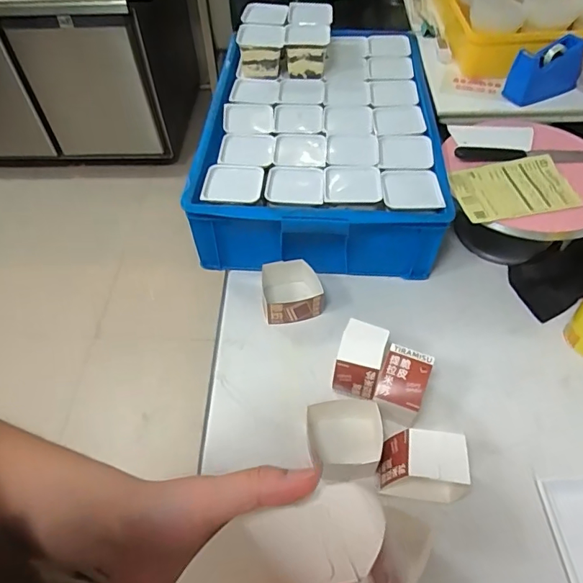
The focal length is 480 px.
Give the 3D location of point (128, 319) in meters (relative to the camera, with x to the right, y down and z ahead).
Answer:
(-0.742, 0.129, 2.188)

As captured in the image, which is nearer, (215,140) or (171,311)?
(215,140)

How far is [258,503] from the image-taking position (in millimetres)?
251

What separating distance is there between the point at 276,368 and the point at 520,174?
0.514 metres

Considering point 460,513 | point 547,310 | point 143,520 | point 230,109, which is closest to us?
point 143,520

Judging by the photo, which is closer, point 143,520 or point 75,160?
point 143,520

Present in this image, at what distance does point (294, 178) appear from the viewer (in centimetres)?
80.1

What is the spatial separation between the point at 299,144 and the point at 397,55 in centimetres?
37.4

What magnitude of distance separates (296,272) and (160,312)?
4.644 feet

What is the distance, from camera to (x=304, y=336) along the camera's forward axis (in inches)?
30.37

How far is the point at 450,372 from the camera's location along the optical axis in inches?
28.43

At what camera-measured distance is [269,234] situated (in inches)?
29.90

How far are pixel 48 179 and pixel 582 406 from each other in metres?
2.469

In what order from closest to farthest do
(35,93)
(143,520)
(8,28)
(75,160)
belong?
1. (143,520)
2. (8,28)
3. (35,93)
4. (75,160)

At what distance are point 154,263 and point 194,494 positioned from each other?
188.3 cm

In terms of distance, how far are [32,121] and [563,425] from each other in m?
2.484

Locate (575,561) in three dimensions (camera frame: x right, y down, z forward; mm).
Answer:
(338, 321, 572)

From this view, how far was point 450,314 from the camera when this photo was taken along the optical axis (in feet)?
2.601

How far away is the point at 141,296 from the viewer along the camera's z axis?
2133 millimetres

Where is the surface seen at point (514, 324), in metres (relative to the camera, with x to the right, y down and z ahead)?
(0.366, 0.055, 0.788)

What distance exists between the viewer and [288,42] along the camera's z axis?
0.937 m

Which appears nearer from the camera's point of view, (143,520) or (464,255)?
(143,520)

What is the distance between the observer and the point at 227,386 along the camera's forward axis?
2.370ft
